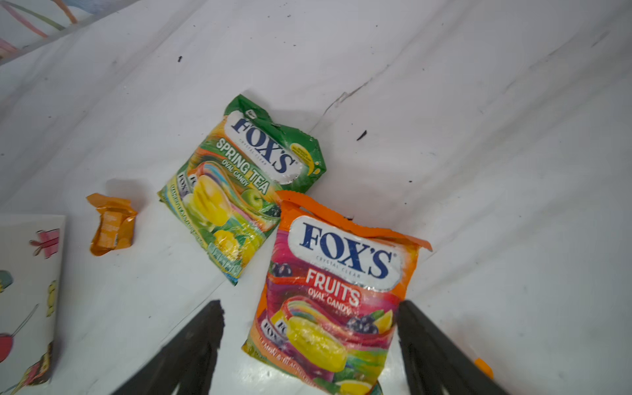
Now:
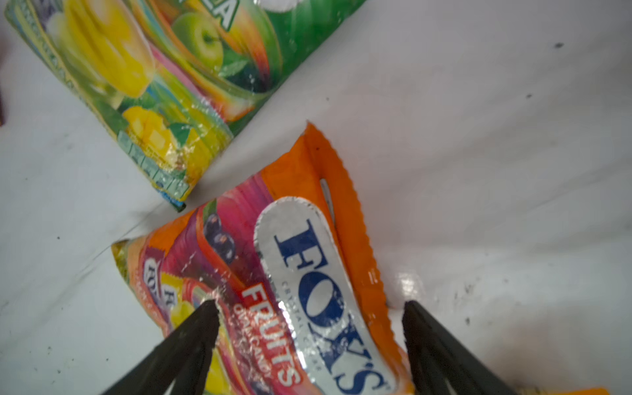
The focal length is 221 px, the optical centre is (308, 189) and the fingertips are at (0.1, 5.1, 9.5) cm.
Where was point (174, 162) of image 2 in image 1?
[236, 255]
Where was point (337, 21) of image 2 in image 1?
[311, 183]
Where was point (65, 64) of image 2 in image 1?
[187, 214]
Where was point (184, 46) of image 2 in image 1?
[245, 202]
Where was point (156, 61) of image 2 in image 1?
[232, 209]
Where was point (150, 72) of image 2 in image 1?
[229, 214]
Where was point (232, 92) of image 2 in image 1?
[266, 218]
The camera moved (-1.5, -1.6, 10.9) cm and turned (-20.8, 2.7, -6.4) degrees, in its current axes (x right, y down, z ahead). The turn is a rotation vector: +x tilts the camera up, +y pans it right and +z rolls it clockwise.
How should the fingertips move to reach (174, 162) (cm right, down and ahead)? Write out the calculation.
Same point in image 1: (236, 255)
Lens distortion: small
Corrected for the turn = (236, 255) rotated by (20.8, -2.7, 6.4) degrees = (224, 165)
Parallax in x = 224 - 174 = 50 px
Pixels from centre = 224 - 308 = -84 px
Depth = (focal length * move right - pixels from centre * move ahead) / parallax = (221 * (-1.5) - (-84) * 10.9) / 50 = (-331.5 - (-915.6)) / 50 = 584.1 / 50 = 11.7 cm
Right of the camera = (x - centre x) * depth / focal length = (174 - 308) * 11.7 / 221 = -7.1 cm
Down from the camera = (y - centre y) * depth / focal length = (162 - 189) * 11.7 / 221 = -1.4 cm
Offset = (right, down, depth) - fingertips = (-7.1, -1.4, 11.7) - (0.1, 5.1, 9.5) = (-7.2, -6.5, 2.2) cm
Would closing now pinch that exact spot? no
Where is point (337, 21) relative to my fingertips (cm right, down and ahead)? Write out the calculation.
Same point in image 1: (311, 183)
Lens distortion: small, but non-square pixels can throw off triangulation
Depth by eye ≈ 9.5 cm
Right of the camera ≈ 1.2 cm
Down from the camera ≈ -6.7 cm
Offset = (right, down, depth) - fingertips = (1.2, -6.7, 9.5) - (0.1, 5.1, 9.5) = (1.1, -11.8, 0.0) cm
Would closing now pinch that exact spot? no
